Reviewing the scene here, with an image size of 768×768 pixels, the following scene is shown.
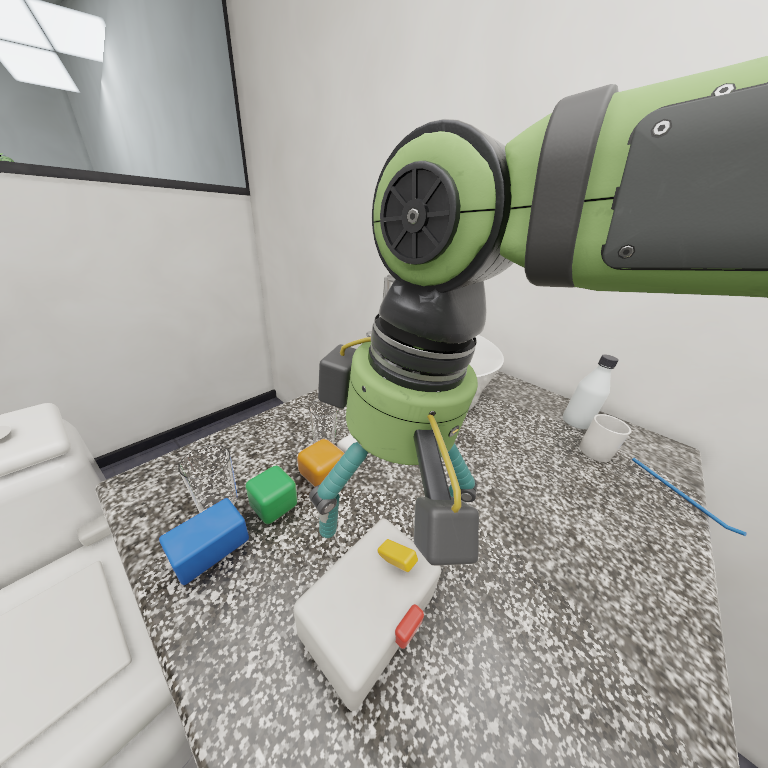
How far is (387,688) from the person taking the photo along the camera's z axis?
1.035 ft

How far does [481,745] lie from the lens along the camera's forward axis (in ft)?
0.943

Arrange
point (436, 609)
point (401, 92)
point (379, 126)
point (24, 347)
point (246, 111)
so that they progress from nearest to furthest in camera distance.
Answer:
1. point (436, 609)
2. point (401, 92)
3. point (379, 126)
4. point (24, 347)
5. point (246, 111)

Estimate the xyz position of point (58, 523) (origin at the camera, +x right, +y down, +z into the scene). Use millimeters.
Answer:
(-774, 332, 698)

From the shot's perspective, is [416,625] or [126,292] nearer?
[416,625]

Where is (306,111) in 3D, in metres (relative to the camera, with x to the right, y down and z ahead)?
(-0.306, -1.076, 1.159)

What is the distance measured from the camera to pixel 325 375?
0.201m

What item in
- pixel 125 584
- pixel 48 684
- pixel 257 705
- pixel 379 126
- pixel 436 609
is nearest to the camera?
pixel 257 705

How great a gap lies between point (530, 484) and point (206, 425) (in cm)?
198.9

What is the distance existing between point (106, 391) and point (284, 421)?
1421mm

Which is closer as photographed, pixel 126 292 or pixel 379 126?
pixel 379 126

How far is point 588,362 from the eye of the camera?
2.663ft

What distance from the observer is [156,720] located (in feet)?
1.817

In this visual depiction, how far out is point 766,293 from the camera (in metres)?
0.086

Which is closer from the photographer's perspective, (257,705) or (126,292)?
(257,705)

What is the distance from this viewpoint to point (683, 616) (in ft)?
1.314

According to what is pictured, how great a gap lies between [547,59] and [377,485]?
1.006 metres

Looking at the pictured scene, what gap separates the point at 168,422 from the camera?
1766 millimetres

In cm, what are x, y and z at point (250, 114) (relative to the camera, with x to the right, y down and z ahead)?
(-62.8, -126.8, 138.0)

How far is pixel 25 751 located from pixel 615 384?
1368 mm

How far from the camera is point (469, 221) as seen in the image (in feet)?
0.364

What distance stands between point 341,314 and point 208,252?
826mm

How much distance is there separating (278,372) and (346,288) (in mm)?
1023
